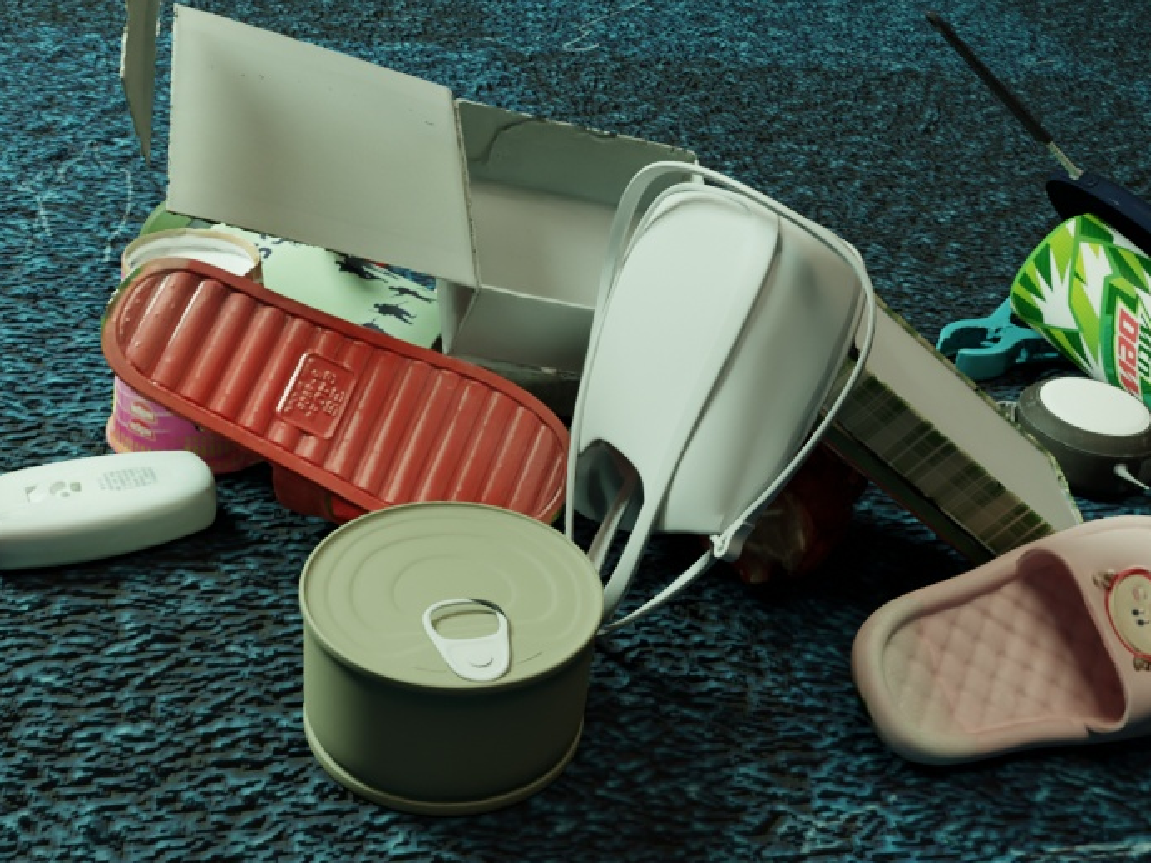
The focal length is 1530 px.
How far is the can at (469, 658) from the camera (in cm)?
66.3
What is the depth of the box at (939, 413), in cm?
78.8
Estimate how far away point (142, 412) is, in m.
0.77
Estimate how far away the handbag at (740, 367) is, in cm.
71.3
